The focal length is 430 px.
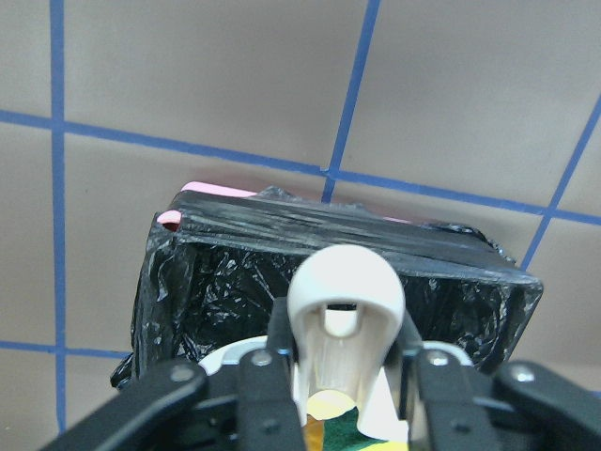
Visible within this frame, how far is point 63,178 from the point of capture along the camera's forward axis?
1.305ft

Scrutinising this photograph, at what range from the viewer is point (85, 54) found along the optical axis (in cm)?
35.7

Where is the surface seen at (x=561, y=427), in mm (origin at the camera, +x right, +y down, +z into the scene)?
(55, 44, 93)

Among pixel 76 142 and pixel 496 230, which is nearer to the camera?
pixel 76 142

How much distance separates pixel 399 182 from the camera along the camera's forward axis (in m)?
0.43

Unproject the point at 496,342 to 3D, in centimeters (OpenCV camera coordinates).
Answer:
(19.0, 11.7, 43.1)

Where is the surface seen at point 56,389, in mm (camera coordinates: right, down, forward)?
(-285, 190, 498)

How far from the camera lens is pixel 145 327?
1.127 feet

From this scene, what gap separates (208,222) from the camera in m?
0.33

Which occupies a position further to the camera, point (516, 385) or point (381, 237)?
point (381, 237)

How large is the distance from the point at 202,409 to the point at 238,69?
322 mm

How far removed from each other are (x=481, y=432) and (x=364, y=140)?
0.35m

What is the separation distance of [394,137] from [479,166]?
0.313ft

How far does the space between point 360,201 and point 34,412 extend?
1.475 feet

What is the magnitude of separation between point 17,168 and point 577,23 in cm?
52.1

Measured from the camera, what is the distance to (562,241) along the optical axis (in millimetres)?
486

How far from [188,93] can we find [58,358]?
0.33 meters

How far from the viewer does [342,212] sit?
420mm

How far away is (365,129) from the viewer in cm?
40.5

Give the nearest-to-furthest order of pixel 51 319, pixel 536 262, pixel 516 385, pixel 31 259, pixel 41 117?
pixel 516 385, pixel 41 117, pixel 31 259, pixel 51 319, pixel 536 262

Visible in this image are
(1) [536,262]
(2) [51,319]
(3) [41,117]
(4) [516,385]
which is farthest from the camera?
(1) [536,262]

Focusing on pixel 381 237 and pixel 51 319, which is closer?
pixel 381 237

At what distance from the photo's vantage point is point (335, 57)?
0.38 meters
